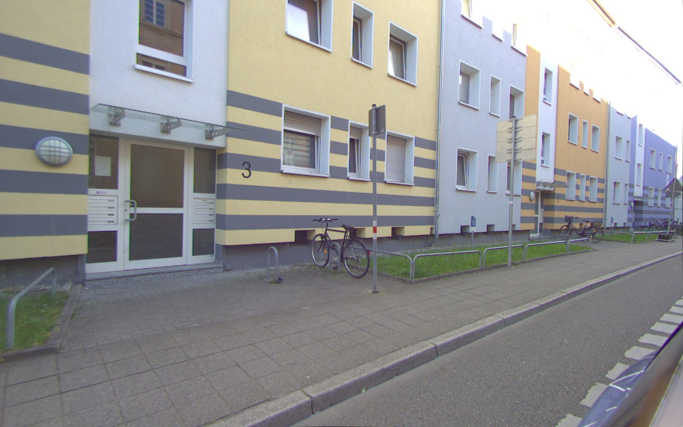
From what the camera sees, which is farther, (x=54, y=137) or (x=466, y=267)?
(x=466, y=267)

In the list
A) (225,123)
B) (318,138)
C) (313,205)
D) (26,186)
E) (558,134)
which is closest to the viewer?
(26,186)

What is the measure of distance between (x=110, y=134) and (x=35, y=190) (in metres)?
1.37

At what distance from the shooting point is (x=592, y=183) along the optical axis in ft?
63.6

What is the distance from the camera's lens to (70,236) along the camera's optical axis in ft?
16.5

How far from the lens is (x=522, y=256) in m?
9.67

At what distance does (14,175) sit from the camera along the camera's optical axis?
15.1 ft

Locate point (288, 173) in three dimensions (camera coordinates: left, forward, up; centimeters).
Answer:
(102, 741, 73)

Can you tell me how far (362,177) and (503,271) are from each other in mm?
3799

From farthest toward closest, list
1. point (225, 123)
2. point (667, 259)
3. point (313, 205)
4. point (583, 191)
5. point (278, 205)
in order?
1. point (583, 191)
2. point (667, 259)
3. point (313, 205)
4. point (278, 205)
5. point (225, 123)

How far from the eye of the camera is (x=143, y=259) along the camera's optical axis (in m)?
6.04

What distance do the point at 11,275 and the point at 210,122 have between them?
139 inches

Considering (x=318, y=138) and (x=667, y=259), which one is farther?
(x=667, y=259)

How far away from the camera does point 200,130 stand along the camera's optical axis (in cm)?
622

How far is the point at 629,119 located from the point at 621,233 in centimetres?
788

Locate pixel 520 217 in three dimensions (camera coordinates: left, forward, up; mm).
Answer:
(-7433, 14301, -302)

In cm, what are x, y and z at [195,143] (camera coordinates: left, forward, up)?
(260, 649, 116)

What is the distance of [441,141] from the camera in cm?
1091

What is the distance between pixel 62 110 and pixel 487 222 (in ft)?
40.6

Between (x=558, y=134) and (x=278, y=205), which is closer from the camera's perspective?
(x=278, y=205)

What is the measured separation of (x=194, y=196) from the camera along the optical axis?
258 inches

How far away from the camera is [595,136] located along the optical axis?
20.3 m

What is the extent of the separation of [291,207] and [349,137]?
2.28 m
